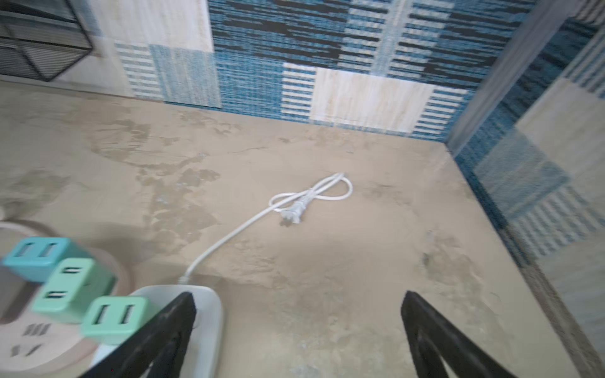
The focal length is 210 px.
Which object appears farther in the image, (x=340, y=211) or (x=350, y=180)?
(x=350, y=180)

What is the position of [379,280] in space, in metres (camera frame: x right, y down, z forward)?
(0.106, 0.116, 0.280)

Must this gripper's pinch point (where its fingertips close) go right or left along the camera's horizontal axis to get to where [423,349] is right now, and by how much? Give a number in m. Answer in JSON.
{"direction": "right", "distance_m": 0.049}

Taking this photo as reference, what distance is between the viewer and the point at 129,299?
16.7cm

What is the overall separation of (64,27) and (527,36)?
83.0 cm

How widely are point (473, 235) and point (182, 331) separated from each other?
419 millimetres

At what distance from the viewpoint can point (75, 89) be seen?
0.472 metres

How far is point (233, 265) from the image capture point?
269 millimetres

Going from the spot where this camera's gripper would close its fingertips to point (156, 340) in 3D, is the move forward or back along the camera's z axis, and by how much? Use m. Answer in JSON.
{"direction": "back", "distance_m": 0.024}

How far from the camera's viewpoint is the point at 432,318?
0.077 m

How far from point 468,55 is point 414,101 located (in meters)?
0.112

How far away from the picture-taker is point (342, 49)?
0.416m

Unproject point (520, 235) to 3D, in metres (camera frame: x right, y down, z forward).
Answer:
(0.374, 0.077, 0.359)

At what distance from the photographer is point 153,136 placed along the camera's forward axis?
15.86 inches

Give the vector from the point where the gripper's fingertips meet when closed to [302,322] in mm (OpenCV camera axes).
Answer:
(5, 93, 145)

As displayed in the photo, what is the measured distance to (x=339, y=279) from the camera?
0.275 m

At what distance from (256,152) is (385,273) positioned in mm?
288

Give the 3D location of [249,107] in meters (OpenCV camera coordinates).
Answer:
(-0.117, -0.174, 0.504)

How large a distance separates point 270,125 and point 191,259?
29.8cm

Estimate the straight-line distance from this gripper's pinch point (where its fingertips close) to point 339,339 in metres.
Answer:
0.181

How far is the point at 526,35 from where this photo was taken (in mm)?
370

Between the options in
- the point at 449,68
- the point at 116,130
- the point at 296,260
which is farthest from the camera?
the point at 449,68

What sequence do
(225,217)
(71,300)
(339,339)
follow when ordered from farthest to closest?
(225,217), (339,339), (71,300)

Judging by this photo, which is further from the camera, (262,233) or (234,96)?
(234,96)

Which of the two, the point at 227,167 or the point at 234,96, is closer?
the point at 227,167

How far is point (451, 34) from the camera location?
0.389 metres

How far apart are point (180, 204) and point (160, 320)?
10.76 inches
